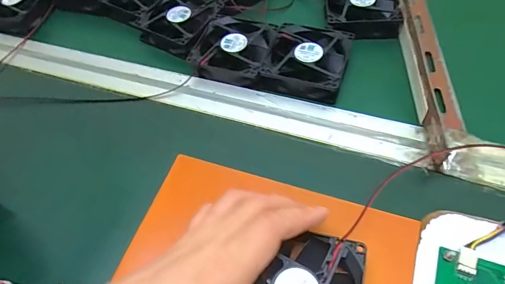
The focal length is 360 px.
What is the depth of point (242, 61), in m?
0.381
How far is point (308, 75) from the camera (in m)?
0.364
